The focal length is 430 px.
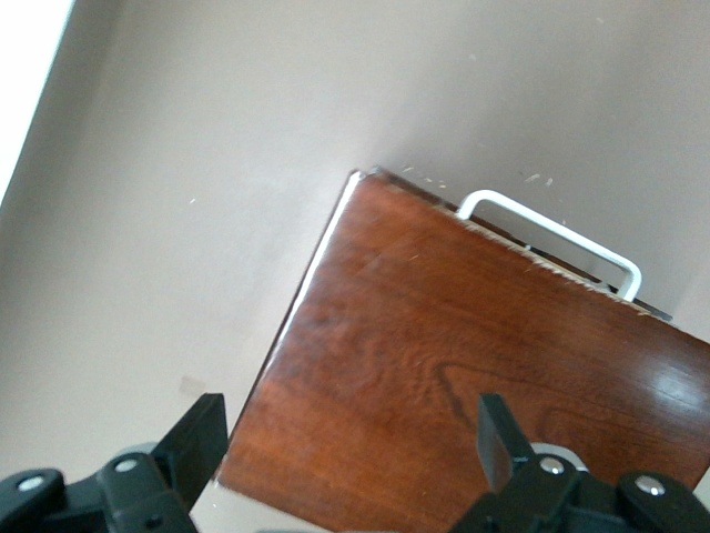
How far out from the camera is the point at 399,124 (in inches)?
18.87

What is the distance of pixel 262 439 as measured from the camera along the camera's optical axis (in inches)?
12.49

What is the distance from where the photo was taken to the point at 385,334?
1.000 feet

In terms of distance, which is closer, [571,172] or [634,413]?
[634,413]

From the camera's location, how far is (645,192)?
0.49 meters

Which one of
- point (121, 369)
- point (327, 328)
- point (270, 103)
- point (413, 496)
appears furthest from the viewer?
point (121, 369)

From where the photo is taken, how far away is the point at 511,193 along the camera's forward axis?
1.616 feet

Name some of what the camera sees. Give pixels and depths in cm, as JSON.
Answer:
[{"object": "handle", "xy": [557, 229], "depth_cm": 35.0}]

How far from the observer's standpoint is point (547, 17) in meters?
0.46

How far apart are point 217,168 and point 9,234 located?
258 mm

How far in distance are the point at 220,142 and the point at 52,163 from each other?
19.3 centimetres

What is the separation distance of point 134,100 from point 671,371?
56.7 cm

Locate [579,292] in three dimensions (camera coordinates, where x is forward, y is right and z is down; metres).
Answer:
(0.300, 0.155, 0.015)

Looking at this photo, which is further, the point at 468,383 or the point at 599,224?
the point at 599,224

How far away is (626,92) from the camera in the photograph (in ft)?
1.56

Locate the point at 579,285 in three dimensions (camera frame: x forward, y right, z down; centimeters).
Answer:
(30.0, 15.5, 1.0)

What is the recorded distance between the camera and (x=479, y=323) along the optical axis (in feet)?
1.00

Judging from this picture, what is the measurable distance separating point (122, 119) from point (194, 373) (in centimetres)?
30.6
